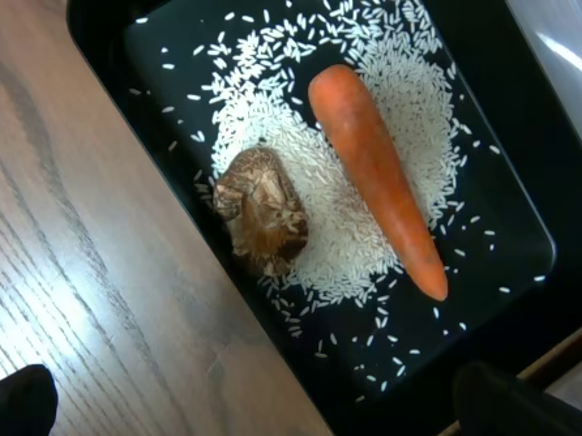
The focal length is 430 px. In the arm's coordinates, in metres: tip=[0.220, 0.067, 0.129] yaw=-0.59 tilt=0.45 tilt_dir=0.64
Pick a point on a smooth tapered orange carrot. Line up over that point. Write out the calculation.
Smooth tapered orange carrot: pixel (345, 109)
Where the gripper would land: (214, 287)
Gap right in the image: about 0.062 m
Gap up in the image: about 0.092 m
Image right, in the arm's axes = (cos(yaw), sin(yaw)) = (cos(-0.59), sin(-0.59)) = (0.831, -0.556)
Image up, in the arm's axes = (-sin(yaw), cos(yaw)) = (0.556, 0.831)
Move = gap right * image right + gap up * image up = 0.062 * (0.831, -0.556) + 0.092 * (0.556, 0.831) = (0.103, 0.042) m
Goal = tip + move = (0.220, 0.067) + (0.103, 0.042) = (0.323, 0.109) m
Length of the move = sqrt(0.103^2 + 0.042^2) = 0.111 m
Already lined up (within 0.02 m)? 0.111 >= 0.02, so no
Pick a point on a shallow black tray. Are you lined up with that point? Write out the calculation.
Shallow black tray: pixel (518, 321)
Where the gripper would land: (214, 287)
Gap right in the image: about 0.177 m
Gap up in the image: about -0.022 m
Image right, in the arm's axes = (cos(yaw), sin(yaw)) = (cos(-0.59), sin(-0.59)) = (0.831, -0.556)
Image up, in the arm's axes = (-sin(yaw), cos(yaw)) = (0.556, 0.831)
Move = gap right * image right + gap up * image up = 0.177 * (0.831, -0.556) + (-0.022) * (0.556, 0.831) = (0.135, -0.117) m
Goal = tip + move = (0.220, 0.067) + (0.135, -0.117) = (0.355, -0.050) m
Length of the move = sqrt(0.135^2 + (-0.117)^2) = 0.179 m
Lined up (within 0.02 m)? 0.179 >= 0.02, so no
